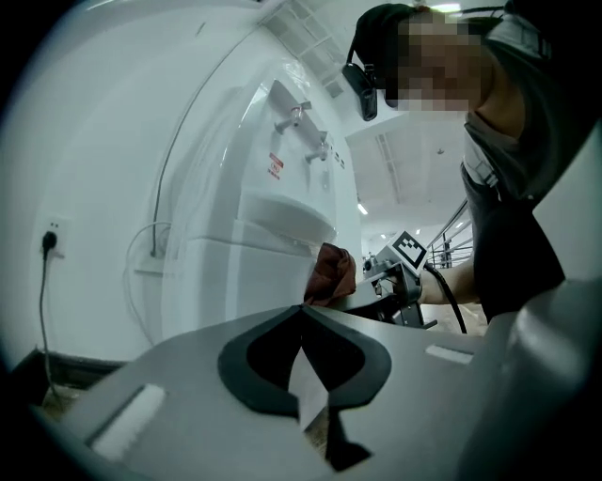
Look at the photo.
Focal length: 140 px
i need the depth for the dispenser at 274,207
15 centimeters
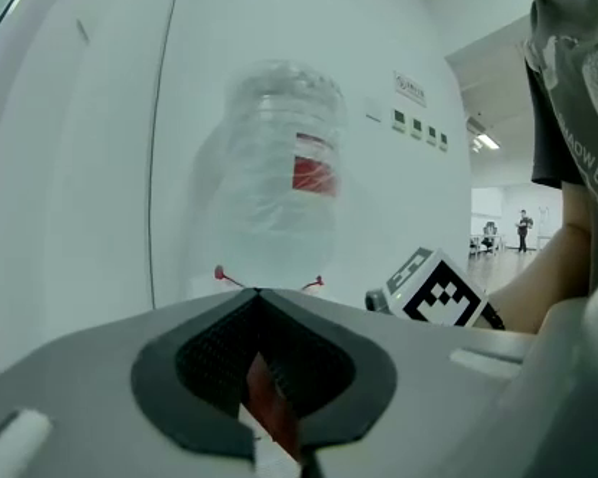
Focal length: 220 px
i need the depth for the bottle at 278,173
34 centimeters
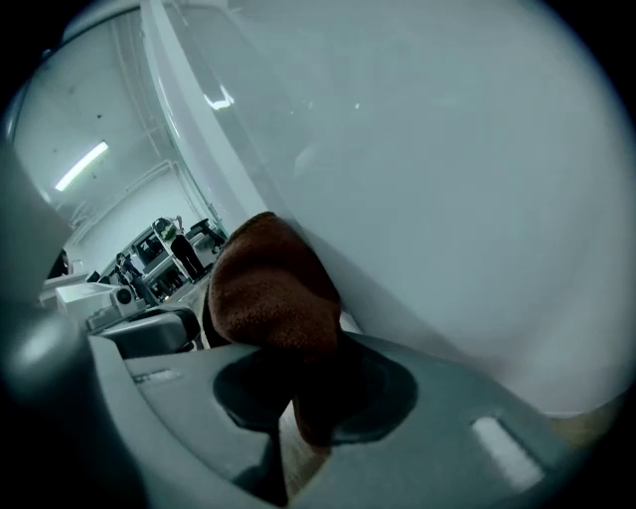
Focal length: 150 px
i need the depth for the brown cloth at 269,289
9 centimeters
